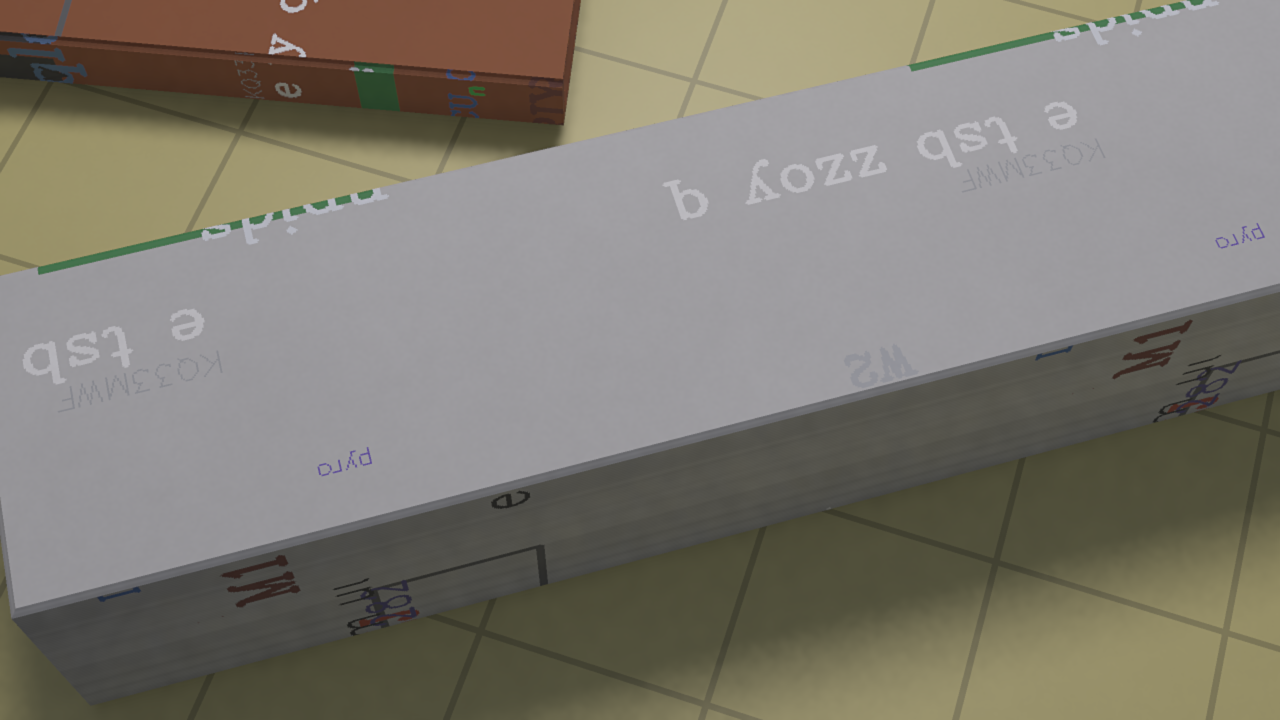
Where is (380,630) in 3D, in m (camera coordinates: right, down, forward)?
(-0.036, 0.037, 0.248)

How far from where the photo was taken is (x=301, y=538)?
214mm

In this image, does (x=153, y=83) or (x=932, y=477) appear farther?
(x=153, y=83)

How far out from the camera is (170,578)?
0.213 m

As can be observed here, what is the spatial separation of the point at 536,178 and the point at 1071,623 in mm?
95

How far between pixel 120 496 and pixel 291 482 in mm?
20

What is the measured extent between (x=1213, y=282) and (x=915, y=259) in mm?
38

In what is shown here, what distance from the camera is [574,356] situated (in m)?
0.226

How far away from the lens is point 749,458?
0.231 meters

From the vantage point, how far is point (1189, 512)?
257mm

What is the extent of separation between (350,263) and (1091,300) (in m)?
0.095

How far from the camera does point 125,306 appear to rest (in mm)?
228

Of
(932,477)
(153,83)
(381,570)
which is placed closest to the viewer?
(381,570)

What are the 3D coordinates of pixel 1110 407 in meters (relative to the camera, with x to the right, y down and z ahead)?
(0.066, 0.007, 0.252)

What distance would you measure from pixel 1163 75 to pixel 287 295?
0.398 ft

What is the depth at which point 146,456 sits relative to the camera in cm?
21.9

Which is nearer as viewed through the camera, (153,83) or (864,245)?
(864,245)

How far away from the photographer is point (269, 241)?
0.233 metres

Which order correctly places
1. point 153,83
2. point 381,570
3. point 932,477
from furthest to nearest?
point 153,83 > point 932,477 > point 381,570

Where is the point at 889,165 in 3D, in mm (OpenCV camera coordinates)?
(33, -26, 239)

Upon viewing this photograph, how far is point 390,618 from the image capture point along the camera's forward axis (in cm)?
24.5

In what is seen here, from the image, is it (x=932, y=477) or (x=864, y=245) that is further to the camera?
(x=932, y=477)

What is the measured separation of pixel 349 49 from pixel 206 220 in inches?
1.35
